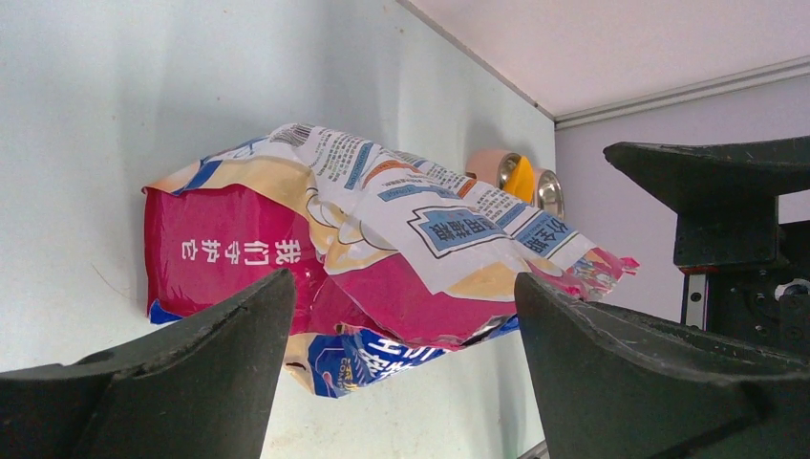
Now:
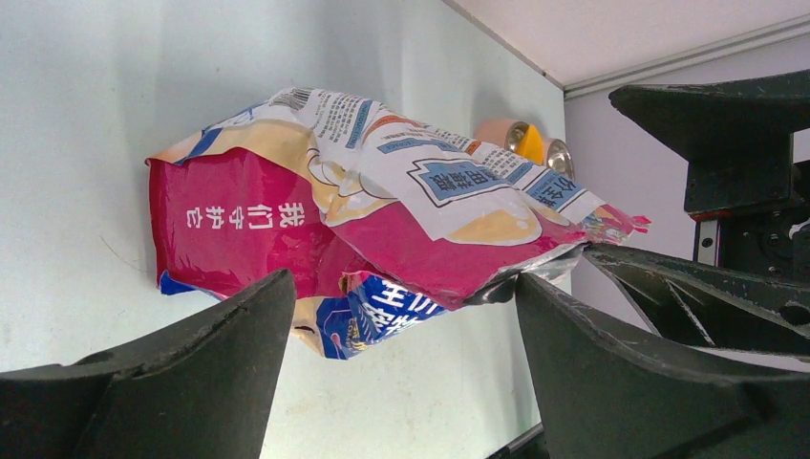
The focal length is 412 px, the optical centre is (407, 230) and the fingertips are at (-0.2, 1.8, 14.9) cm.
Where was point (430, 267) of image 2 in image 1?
[428, 321]
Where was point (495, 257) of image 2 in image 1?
[492, 312]
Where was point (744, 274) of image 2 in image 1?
[734, 341]
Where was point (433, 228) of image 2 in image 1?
[432, 281]
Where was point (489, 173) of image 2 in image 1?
[486, 222]
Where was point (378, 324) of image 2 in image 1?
[373, 369]
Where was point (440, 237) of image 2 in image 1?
[440, 291]
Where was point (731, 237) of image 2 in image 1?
[719, 294]
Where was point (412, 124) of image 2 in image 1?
[411, 170]
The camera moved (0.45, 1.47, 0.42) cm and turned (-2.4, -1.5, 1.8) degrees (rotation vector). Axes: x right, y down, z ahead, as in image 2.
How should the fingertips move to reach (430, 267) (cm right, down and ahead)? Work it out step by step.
Same point in image 1: (428, 321)
Lens distortion: small
Without the rotation = (428, 321) rotated by (2.4, 1.5, -1.8) degrees = (441, 302)
Parallax in y = 302 - 267 = 35 px
Pixels from centre = 302 - 230 = 72 px
Depth = (focal length * move down - pixels from centre * move ahead) / parallax = (412 * 1.47 - 72 * 0.42) / 35 = (605.64 - 30.24) / 35 = 575.4 / 35 = 16.4 cm
Right of the camera = (x - centre x) * depth / focal length = (430 - 407) * 16.4 / 412 = 0.9 cm
Down from the camera = (y - centre y) * depth / focal length = (267 - 230) * 16.4 / 412 = 1.5 cm
Offset = (right, down, depth) - fingertips = (0.9, 1.5, 16.4) - (-0.2, 1.8, 14.9) = (1.1, -0.3, 1.5) cm
Between the fingers? maybe
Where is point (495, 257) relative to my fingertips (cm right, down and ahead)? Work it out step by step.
Same point in image 1: (492, 312)
Lens distortion: small
Without the rotation = (492, 312) rotated by (2.4, 1.5, -1.8) degrees = (505, 292)
Parallax in y = 292 - 257 = 35 px
Pixels from centre = 292 - 230 = 62 px
Depth = (focal length * move down - pixels from centre * move ahead) / parallax = (412 * 1.47 - 62 * 0.42) / 35 = (605.64 - 26.04) / 35 = 579.6 / 35 = 16.6 cm
Right of the camera = (x - centre x) * depth / focal length = (495 - 407) * 16.6 / 412 = 3.5 cm
Down from the camera = (y - centre y) * depth / focal length = (257 - 230) * 16.6 / 412 = 1.1 cm
Offset = (right, down, depth) - fingertips = (3.5, 1.1, 16.6) - (-0.2, 1.8, 14.9) = (3.7, -0.7, 1.7) cm
Between the fingers? no
